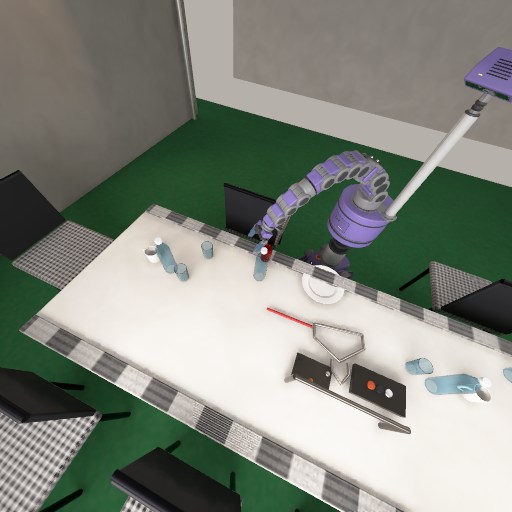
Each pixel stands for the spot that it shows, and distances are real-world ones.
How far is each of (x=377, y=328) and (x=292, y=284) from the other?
52.0 centimetres

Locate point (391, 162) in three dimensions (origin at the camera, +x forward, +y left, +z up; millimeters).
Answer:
(3606, -2288, 1579)

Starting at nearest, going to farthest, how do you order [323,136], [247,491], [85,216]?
[247,491] < [85,216] < [323,136]

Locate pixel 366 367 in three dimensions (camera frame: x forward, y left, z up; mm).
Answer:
(1069, -553, -558)

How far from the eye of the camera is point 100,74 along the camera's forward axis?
2287mm

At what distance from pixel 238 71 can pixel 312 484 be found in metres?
6.77

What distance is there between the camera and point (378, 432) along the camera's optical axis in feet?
3.04

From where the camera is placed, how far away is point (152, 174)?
2918 millimetres

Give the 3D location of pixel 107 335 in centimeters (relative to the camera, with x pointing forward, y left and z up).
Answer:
(105.3, 73.2, -39.2)

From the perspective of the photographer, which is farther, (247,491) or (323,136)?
(323,136)

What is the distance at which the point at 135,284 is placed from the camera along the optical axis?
3.984ft

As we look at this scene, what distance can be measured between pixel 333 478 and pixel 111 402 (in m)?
1.49

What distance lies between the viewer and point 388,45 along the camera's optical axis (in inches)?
151.69

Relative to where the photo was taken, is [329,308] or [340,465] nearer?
[340,465]

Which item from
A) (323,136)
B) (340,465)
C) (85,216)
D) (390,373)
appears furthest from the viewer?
(323,136)

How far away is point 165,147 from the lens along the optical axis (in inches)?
130.06

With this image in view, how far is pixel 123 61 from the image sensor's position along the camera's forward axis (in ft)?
8.05

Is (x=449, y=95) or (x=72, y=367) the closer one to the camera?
(x=72, y=367)

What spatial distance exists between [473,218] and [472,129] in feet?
8.87

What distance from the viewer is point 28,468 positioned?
0.96 metres

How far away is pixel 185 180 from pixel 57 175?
1323 millimetres

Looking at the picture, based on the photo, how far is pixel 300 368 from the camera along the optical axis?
40.22 inches

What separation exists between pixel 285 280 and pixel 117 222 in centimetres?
212.1
